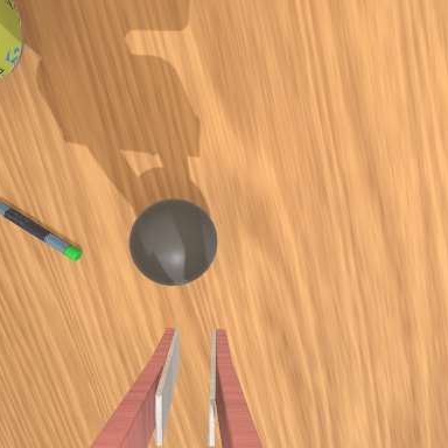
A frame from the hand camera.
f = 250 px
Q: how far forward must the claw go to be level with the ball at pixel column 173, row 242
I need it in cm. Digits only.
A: 1.8
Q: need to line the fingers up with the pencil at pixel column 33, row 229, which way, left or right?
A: left
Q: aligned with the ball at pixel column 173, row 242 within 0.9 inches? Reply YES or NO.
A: NO
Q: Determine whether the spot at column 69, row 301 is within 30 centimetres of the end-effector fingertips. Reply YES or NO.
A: YES
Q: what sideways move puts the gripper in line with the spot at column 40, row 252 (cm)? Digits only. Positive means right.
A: -14.7
